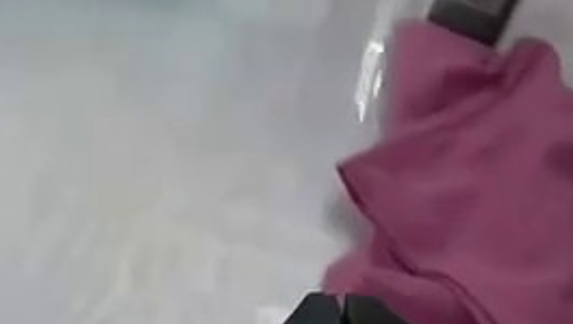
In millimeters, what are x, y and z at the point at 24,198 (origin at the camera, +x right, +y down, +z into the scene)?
(-118, 17, 316)

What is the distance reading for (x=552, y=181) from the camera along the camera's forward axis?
29.8cm

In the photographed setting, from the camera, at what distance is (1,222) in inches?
12.11

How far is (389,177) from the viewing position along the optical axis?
1.046ft

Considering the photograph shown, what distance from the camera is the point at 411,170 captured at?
1.062 ft

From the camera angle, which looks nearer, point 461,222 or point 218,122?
point 461,222

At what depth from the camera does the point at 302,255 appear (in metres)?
0.317

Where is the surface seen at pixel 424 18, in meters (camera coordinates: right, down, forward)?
(0.082, -0.084, 0.424)

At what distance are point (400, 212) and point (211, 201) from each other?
0.087 meters

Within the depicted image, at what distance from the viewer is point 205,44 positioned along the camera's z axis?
388 millimetres

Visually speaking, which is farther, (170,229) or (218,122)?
(218,122)

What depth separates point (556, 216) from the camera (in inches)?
11.34

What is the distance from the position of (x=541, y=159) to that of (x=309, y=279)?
0.113 metres

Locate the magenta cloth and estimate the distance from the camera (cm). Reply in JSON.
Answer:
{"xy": [515, 222], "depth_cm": 29.0}

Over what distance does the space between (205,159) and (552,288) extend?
167 millimetres

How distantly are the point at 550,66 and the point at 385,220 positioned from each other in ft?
0.376

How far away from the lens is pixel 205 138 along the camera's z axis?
350 mm

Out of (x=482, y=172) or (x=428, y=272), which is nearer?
(x=428, y=272)
